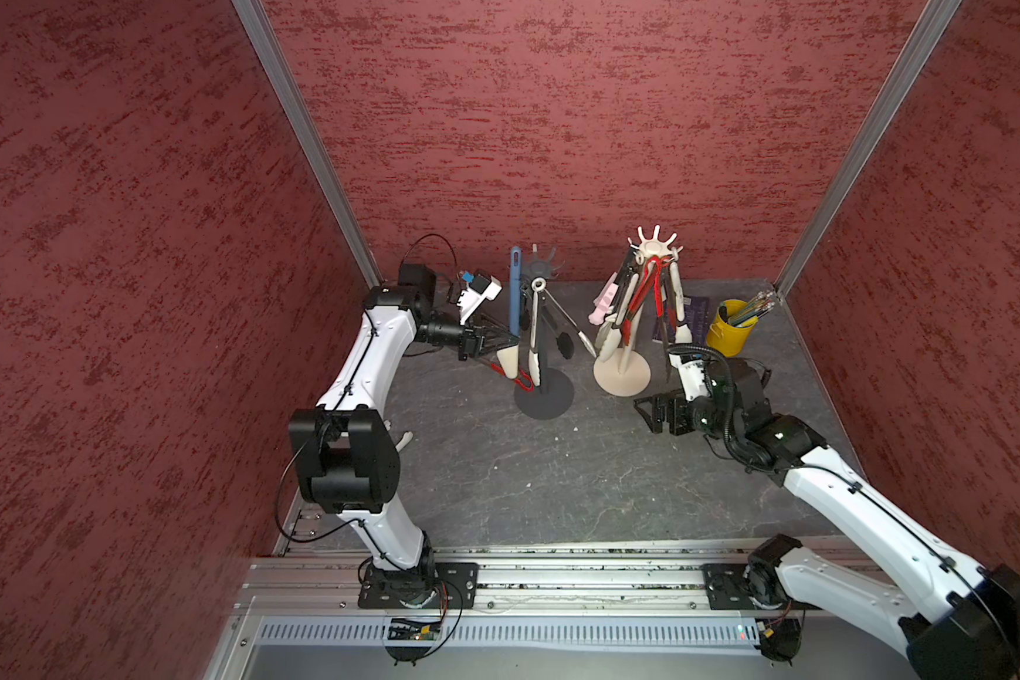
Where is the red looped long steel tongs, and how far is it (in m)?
(661, 264), 0.718 m
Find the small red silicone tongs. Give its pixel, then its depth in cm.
(656, 261), 70.4 cm
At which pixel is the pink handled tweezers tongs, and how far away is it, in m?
(603, 304), 0.800 m
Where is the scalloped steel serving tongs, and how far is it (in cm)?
(609, 333), 82.2 cm
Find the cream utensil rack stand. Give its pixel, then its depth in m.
(622, 373), 1.038 m
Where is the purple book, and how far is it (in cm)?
(697, 311), 116.0 cm
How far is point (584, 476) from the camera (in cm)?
88.6
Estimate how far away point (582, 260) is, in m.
1.187
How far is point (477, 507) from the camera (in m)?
0.844
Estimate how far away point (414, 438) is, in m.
0.931
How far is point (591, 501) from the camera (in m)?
0.851
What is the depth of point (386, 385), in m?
0.543
